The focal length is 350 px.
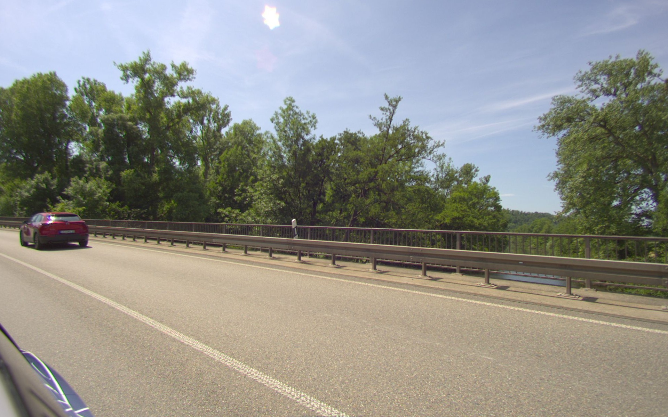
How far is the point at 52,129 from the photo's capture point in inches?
2293

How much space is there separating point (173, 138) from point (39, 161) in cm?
2275

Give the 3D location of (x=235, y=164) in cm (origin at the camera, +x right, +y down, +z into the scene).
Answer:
(-1847, -819, 6839)

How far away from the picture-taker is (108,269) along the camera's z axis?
9.61m

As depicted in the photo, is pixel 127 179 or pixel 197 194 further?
pixel 197 194

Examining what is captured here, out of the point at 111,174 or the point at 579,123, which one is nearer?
the point at 579,123

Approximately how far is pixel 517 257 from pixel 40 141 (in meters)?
74.5

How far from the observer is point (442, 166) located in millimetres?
54637

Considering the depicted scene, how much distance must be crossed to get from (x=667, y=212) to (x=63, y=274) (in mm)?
50373

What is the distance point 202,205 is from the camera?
2405 inches

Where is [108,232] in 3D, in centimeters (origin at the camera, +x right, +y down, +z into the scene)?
(-1220, 136, 1918)

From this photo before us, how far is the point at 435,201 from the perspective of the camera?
5570cm

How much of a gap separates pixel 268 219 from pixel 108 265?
1856cm

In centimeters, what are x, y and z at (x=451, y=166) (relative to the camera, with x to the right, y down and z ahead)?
(1971, -639, 5572)

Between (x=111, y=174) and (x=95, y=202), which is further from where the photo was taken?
(x=111, y=174)

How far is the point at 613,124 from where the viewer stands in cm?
4048

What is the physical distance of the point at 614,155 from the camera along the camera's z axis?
42.8m

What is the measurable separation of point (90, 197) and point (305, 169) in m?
32.9

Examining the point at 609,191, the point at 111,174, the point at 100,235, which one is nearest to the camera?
the point at 100,235

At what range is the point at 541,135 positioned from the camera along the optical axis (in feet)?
164

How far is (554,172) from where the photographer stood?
243 feet

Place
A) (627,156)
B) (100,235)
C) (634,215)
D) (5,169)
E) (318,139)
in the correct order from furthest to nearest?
(5,169), (627,156), (634,215), (318,139), (100,235)

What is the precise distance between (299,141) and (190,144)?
38.3 metres
